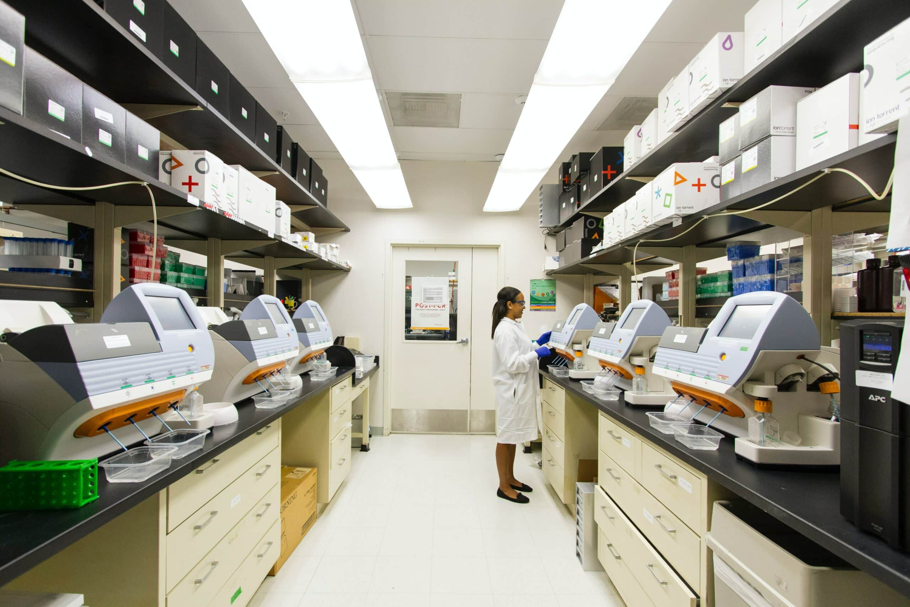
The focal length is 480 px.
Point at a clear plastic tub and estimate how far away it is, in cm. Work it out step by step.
Position in the image: (137, 463)
Edges: (105, 472), (176, 451)
Size in the image = √((176 - 105)² + (472 - 451)²) = 74 px
Physical size ≈ 25.7 cm
Distance from the camera = focal length × physical size / size in the image = 480 × 25.7 / 74 = 166.7 cm
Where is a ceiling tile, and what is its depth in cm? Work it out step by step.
Position in the image: (455, 64)
Edges: (373, 64), (539, 64)
Size in the image = 539 - 373 = 166 px
Physical size ≈ 110.6 cm
Distance from the camera = focal length × physical size / size in the image = 480 × 110.6 / 166 = 319.8 cm
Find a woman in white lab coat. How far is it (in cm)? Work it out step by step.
Position in the image: (513, 387)
Edges: (513, 288), (515, 501)
Size in the image = √((515 - 513)² + (501 - 288)²) = 213 px
Physical size ≈ 156.2 cm
Distance from the camera = focal length × physical size / size in the image = 480 × 156.2 / 213 = 352.0 cm
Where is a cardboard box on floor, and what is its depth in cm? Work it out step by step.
Position in the image: (295, 510)
Edges: (277, 573), (303, 468)
Size in the image = √((303 - 277)² + (573 - 468)²) = 108 px
Physical size ≈ 64.9 cm
Distance from the camera = focal length × physical size / size in the image = 480 × 64.9 / 108 = 288.4 cm
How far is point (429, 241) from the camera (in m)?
5.156
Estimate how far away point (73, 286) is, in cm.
216.2
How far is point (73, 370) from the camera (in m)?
1.512
